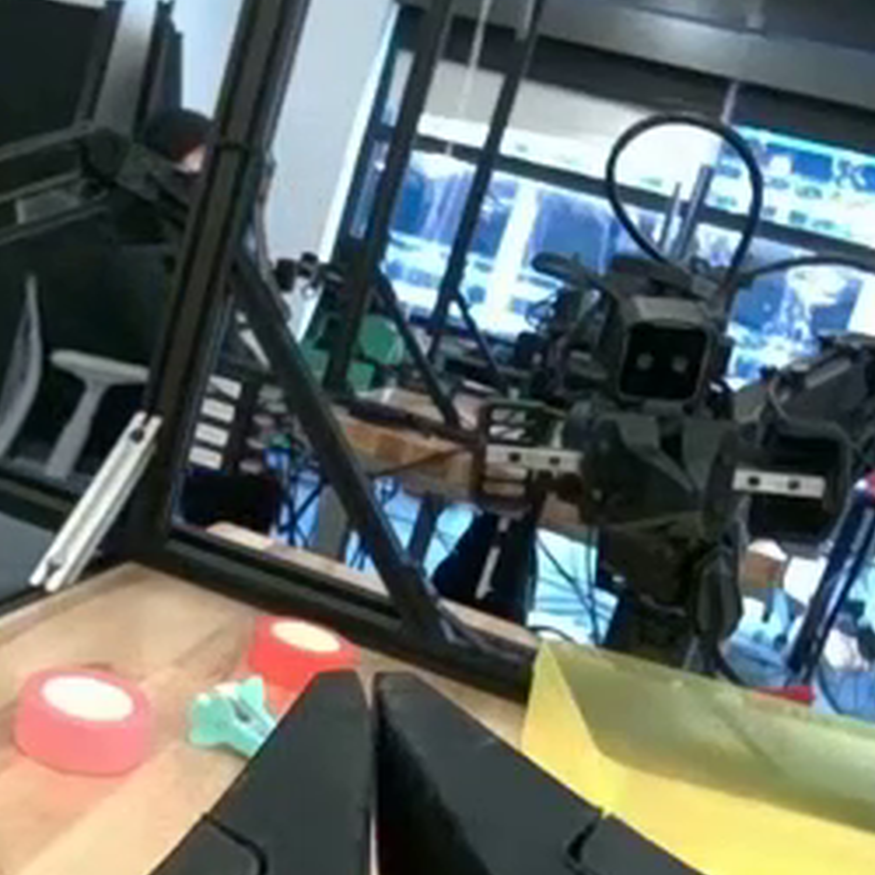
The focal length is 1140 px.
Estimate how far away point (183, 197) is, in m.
0.99
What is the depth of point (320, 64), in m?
4.07
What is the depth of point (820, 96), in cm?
398.0
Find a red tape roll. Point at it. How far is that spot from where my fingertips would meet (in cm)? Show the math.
Where the fingertips would meet: at (393, 734), depth ≈ 10.9 cm
Red tape roll: at (85, 708), depth ≈ 52.8 cm
Ahead = object depth − fingertip depth = 52.8 − 10.9 = 41.9 cm
Right of the fingertips ≈ -10.2 cm
Down from the fingertips ≈ 5.9 cm
Total distance = √(ahead² + right² + down²) = √(41.9² + (-10.2)² + 5.9²) = 43.5 cm
